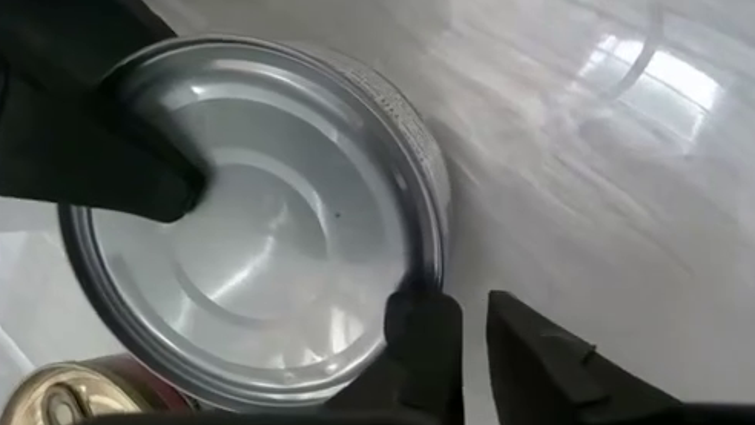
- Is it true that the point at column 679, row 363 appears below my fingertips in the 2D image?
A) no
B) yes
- B)
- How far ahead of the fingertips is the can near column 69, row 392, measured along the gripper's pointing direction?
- 0.012 meters
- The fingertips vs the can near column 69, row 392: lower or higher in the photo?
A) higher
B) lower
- A)
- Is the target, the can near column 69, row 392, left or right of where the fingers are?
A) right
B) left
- B)
